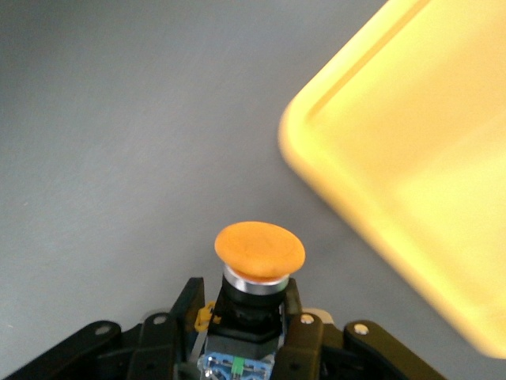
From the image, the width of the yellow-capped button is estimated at 1.5 inches.
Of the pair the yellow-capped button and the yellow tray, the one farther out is the yellow tray.
